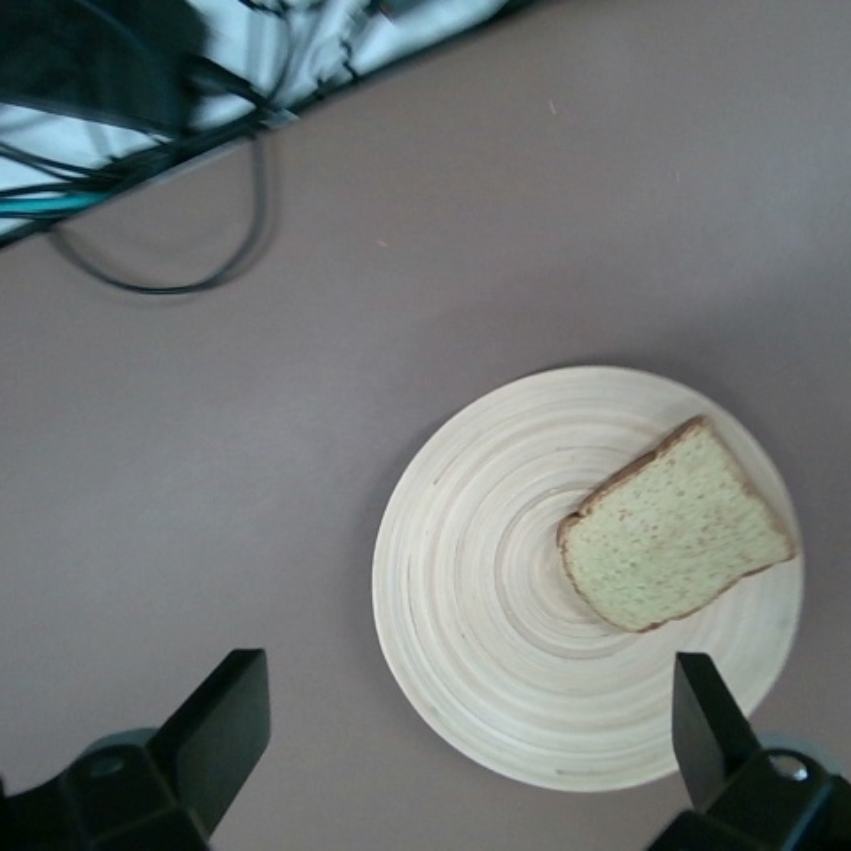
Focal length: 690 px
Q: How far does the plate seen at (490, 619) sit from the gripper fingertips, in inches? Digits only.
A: 13.7
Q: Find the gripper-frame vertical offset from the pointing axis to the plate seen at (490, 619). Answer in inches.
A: 4.1 down
